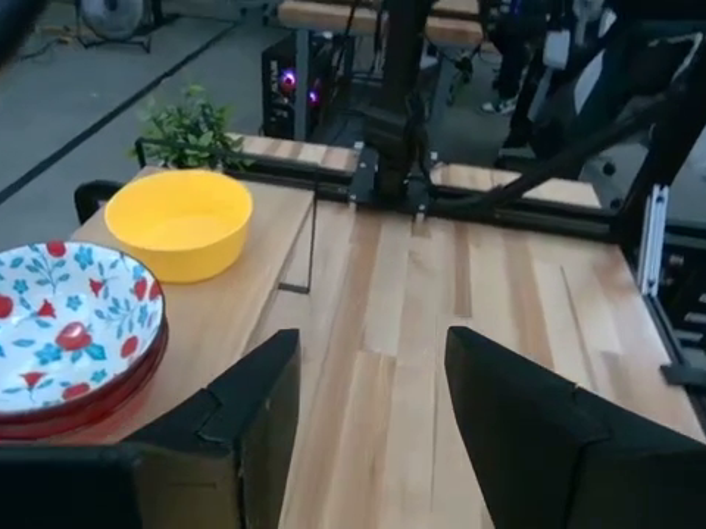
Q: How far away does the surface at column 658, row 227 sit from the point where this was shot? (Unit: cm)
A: 68.9 cm
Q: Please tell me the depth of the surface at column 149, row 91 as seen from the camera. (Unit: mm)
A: 3328 mm
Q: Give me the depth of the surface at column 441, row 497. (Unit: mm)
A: 419 mm
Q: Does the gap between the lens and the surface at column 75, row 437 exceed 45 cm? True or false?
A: false
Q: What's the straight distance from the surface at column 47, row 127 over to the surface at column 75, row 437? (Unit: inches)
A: 127.1 in
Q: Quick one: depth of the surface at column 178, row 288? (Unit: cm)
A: 38.0 cm
